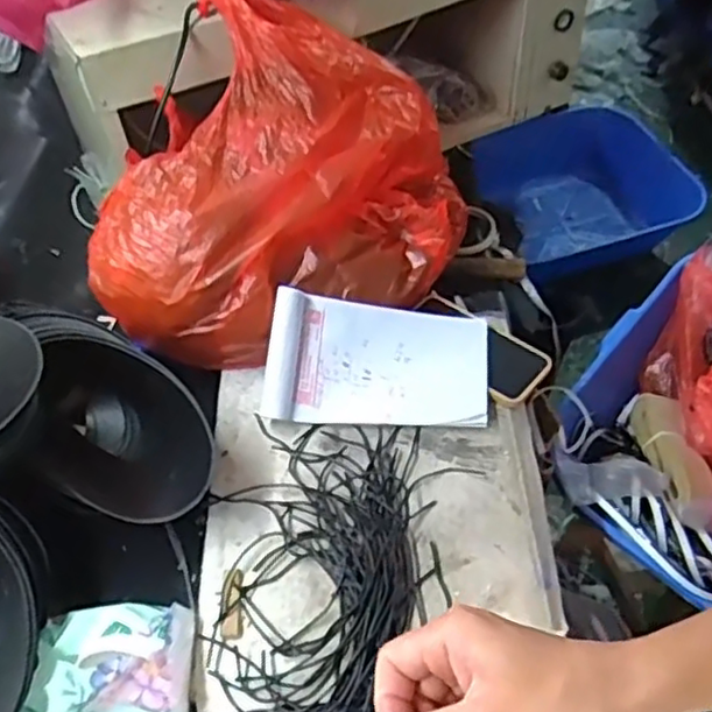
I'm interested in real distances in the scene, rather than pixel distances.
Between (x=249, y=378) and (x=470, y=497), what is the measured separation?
26.7 centimetres

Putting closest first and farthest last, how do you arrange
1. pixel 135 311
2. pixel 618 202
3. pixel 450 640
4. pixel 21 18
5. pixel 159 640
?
pixel 450 640
pixel 159 640
pixel 135 311
pixel 21 18
pixel 618 202

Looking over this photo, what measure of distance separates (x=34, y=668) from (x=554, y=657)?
43.4 centimetres

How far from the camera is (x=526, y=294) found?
93.7 centimetres

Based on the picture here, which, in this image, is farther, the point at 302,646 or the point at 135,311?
the point at 135,311

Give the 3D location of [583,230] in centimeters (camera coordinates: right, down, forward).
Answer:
(59.9, -33.1, 198.1)

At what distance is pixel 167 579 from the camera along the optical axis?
0.678 meters

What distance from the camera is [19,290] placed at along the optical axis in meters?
0.886

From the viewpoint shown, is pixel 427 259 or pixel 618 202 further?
pixel 618 202

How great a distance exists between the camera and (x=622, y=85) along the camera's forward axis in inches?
95.97

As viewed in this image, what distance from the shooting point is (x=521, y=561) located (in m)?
0.642

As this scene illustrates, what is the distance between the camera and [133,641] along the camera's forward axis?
1.855 ft

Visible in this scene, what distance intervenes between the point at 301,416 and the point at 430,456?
0.444ft

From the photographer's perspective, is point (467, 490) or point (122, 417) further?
point (122, 417)

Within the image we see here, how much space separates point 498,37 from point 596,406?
522 mm

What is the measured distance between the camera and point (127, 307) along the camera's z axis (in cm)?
75.3

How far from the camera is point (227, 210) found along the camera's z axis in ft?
2.382

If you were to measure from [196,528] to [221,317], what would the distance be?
0.207 m

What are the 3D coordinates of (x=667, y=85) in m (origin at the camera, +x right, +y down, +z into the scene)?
(0.995, -0.863, 2.419)

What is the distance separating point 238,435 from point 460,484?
0.750ft

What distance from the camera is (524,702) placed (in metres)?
0.295

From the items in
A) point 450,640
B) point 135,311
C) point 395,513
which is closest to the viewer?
point 450,640

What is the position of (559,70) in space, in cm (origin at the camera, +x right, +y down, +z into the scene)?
(29.2, -40.7, 108.6)
